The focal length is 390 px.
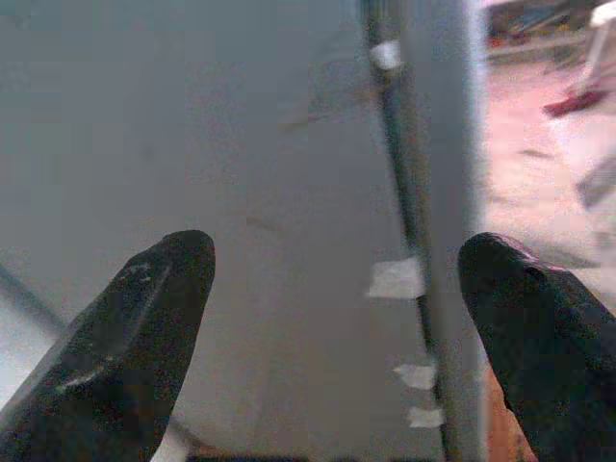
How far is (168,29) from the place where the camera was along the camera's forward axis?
18.0 centimetres

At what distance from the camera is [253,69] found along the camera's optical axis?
180mm

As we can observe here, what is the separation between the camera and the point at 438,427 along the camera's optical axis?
414 millimetres

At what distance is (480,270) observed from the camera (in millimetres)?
93

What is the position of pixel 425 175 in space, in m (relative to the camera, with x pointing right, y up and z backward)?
(0.058, 0.028, -0.196)

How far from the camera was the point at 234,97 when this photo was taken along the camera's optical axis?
0.635ft

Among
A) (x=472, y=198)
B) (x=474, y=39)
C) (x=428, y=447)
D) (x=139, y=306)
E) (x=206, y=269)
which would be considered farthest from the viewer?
(x=428, y=447)

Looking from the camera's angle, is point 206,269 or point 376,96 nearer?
point 206,269

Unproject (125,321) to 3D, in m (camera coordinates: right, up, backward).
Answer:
(-0.029, -0.014, -0.062)

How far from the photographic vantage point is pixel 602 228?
1.086 m

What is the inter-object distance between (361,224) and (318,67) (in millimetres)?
93

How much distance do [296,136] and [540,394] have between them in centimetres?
15.8

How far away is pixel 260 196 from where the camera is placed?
0.237m

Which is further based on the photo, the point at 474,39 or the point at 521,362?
the point at 474,39

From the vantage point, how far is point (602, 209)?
114.1 centimetres

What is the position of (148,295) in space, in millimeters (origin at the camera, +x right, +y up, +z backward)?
(-27, -11, -66)

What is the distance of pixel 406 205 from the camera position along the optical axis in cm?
21.2

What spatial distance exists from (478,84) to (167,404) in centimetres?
16.3

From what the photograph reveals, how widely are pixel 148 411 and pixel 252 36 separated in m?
0.154

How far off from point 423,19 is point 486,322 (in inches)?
4.64

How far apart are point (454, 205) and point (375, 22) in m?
0.101

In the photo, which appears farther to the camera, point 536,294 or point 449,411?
point 449,411

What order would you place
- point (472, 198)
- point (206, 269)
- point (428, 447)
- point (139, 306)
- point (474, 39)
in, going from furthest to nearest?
point (428, 447)
point (472, 198)
point (474, 39)
point (206, 269)
point (139, 306)
